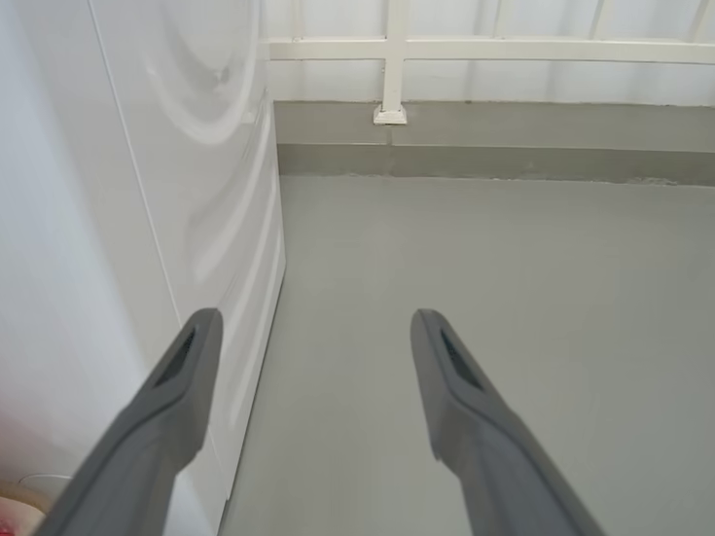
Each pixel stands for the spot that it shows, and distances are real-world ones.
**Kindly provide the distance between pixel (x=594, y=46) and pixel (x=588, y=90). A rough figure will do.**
I get 0.21 metres.

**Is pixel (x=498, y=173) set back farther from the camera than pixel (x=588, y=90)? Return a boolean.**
False

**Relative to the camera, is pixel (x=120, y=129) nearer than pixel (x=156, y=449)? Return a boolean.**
False

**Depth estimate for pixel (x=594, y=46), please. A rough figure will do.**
That's 1.05 metres.

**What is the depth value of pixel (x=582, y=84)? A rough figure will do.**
That's 1.23 metres.

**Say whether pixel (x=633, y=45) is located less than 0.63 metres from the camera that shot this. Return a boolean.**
False

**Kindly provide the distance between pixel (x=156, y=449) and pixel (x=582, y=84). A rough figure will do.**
1.38 metres or so.

